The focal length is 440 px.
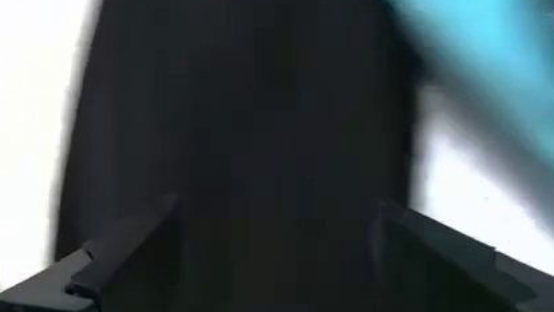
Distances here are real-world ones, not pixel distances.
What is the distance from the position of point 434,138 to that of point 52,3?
358mm

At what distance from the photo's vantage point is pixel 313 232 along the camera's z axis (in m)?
0.211

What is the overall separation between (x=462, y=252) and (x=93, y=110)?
28.8cm

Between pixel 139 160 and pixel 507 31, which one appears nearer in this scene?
pixel 507 31

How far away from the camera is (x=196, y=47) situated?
27.6cm

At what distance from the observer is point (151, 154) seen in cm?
26.9

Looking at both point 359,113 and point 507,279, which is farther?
point 359,113

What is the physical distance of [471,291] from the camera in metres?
0.071

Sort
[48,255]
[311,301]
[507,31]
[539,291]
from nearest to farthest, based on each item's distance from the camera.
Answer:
[539,291]
[507,31]
[311,301]
[48,255]

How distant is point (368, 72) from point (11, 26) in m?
0.372

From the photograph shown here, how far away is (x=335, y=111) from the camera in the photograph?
222 mm

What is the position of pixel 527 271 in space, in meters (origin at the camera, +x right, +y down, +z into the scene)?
(0.039, 0.018, 0.073)

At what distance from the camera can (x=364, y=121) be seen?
214 mm

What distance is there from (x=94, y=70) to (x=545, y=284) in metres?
0.319

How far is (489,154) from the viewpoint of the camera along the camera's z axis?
192 millimetres

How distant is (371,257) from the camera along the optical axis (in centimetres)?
19.7

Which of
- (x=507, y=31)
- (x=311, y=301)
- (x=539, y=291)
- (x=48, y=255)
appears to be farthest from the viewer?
(x=48, y=255)

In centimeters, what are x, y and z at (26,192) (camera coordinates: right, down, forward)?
(-19.8, 2.9, 32.3)

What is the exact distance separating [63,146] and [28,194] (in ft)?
0.165

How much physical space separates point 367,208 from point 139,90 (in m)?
0.174

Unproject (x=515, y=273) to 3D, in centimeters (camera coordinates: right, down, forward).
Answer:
(3.7, 1.8, 7.1)

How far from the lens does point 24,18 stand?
39.6cm

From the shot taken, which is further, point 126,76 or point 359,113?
point 126,76
